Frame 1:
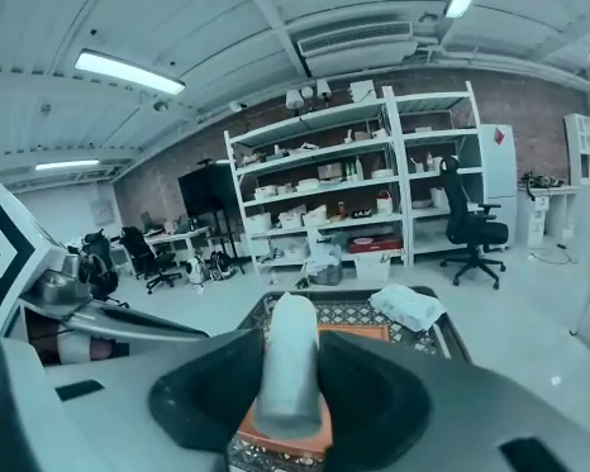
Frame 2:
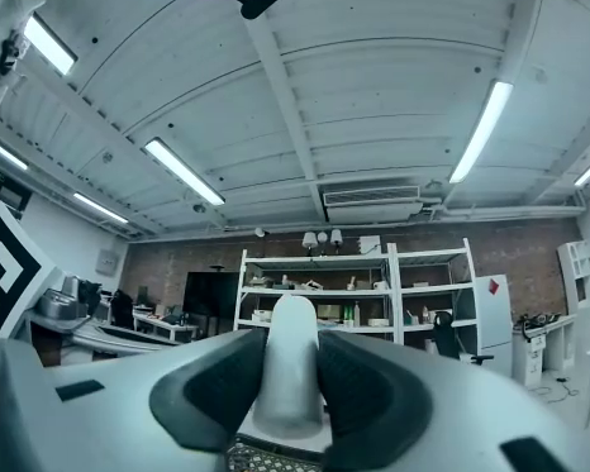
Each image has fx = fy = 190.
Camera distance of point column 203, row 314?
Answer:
2.76 metres.
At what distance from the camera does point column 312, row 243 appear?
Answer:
2.51 metres.
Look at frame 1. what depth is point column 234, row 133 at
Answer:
2.82 metres.
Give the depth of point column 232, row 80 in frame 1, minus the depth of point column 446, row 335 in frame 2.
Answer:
0.83 metres.
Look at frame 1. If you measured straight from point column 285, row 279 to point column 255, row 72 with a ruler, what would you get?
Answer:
2.92 metres.
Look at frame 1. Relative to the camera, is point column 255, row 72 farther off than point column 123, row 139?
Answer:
Nope.
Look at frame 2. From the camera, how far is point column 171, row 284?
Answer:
3.59 metres.
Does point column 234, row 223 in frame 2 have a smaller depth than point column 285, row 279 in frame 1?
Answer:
Nope.
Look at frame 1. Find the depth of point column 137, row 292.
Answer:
2.59 metres.
